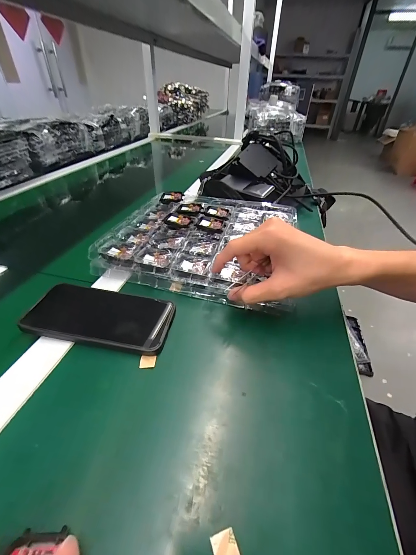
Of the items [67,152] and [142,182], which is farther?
[142,182]

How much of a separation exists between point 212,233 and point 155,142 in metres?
1.19

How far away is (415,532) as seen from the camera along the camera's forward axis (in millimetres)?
314

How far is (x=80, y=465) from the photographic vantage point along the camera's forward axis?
0.19 m

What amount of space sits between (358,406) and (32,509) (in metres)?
0.26

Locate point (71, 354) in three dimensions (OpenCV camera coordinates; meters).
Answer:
(-0.142, 0.080, 0.264)

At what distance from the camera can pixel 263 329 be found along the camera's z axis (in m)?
0.34

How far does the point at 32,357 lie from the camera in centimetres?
26.3

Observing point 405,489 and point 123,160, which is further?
point 123,160

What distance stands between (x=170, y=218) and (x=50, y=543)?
15.22 inches

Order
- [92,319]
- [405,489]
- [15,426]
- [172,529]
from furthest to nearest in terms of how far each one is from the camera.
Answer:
[405,489] → [92,319] → [15,426] → [172,529]

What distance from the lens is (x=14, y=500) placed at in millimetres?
167

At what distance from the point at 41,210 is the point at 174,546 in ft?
2.71

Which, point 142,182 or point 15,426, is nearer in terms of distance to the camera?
point 15,426

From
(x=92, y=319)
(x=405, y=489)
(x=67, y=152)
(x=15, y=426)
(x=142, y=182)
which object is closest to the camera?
(x=15, y=426)

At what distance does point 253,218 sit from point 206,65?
1881 mm

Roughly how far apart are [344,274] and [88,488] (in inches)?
11.73

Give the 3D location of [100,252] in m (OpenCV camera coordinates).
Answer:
(-0.152, -0.035, 0.357)

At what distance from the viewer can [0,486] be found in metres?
0.17

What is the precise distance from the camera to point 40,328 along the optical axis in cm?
27.5

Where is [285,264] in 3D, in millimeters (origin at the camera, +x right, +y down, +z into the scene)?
(83, -14, 272)

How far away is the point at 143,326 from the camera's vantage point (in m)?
0.28

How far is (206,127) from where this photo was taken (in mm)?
2135
